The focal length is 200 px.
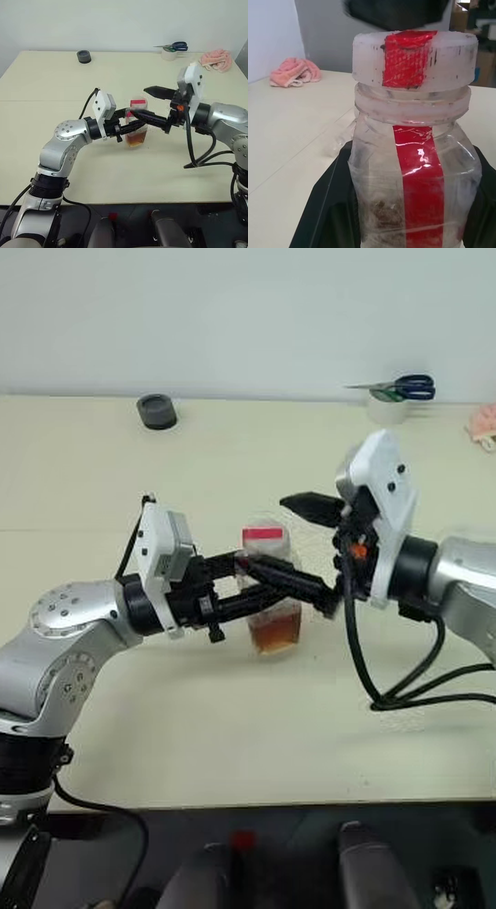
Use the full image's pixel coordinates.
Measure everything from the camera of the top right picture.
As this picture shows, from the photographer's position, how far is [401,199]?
0.06 meters

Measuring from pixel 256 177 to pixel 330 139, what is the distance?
12.3 centimetres

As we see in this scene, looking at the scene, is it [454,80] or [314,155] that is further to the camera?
[314,155]

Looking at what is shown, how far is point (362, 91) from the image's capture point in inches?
2.52

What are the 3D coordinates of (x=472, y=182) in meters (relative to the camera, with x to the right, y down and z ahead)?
(0.030, 0.018, 0.059)

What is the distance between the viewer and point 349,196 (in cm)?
6.1

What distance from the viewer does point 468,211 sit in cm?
6.3

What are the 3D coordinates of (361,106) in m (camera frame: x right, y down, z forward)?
(-0.003, -0.006, 0.066)

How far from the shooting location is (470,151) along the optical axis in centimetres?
6.5

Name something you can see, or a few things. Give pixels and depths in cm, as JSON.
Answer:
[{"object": "vertical red strip", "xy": [420, 181], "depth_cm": 5.6}]

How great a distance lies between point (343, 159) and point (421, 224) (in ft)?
0.11

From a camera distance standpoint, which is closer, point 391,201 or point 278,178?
point 391,201

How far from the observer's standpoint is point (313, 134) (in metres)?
0.39

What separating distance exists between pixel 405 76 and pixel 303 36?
2.810 ft

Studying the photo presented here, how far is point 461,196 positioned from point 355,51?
0.06 metres

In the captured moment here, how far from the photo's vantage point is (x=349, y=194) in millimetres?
61

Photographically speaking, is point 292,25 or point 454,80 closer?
point 454,80

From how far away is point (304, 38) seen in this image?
0.80 meters
